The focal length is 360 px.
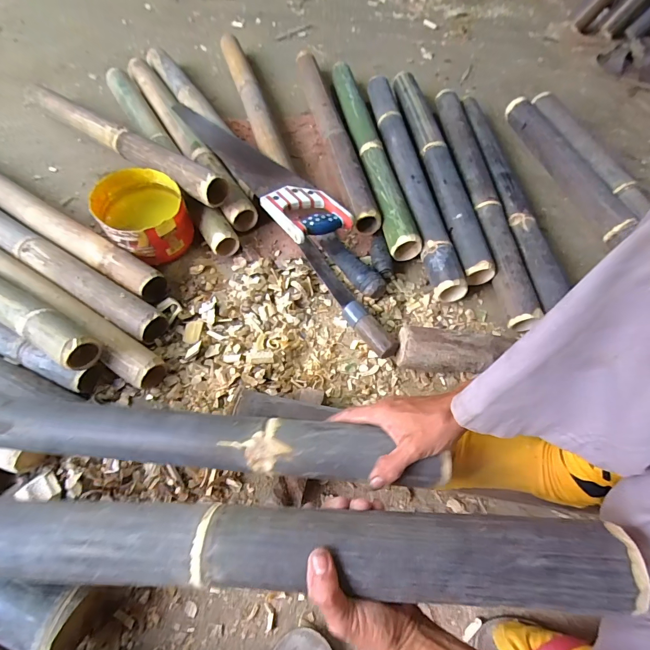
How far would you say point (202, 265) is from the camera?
2.236ft

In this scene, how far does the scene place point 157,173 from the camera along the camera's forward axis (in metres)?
0.669

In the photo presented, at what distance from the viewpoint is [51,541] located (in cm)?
30.7

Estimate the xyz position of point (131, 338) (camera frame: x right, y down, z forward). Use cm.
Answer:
(-29.7, 2.1, 55.7)

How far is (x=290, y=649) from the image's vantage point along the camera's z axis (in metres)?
0.414

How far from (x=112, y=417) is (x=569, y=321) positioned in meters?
0.433

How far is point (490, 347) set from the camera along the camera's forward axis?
0.552m

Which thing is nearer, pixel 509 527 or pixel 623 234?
pixel 509 527

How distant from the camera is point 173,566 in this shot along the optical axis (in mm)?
290

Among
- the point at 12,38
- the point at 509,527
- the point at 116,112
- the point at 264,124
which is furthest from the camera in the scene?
the point at 12,38

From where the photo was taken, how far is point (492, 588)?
259 millimetres

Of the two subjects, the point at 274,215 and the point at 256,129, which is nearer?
the point at 274,215

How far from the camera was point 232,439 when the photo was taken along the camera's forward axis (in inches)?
14.87

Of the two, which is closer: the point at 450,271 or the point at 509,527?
the point at 509,527

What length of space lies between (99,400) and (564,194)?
952mm

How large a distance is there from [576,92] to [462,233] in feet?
2.186

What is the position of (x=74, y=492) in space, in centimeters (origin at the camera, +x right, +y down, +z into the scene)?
(-32.3, 21.6, 46.8)

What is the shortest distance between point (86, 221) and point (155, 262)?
0.193 m

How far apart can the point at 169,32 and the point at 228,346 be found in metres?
1.179

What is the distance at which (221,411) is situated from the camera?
0.542 metres

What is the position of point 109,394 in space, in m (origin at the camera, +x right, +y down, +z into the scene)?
(-0.325, 0.105, 0.548)

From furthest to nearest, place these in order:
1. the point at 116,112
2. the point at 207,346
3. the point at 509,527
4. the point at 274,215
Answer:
the point at 116,112, the point at 274,215, the point at 207,346, the point at 509,527

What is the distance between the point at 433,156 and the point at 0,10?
1.472 metres
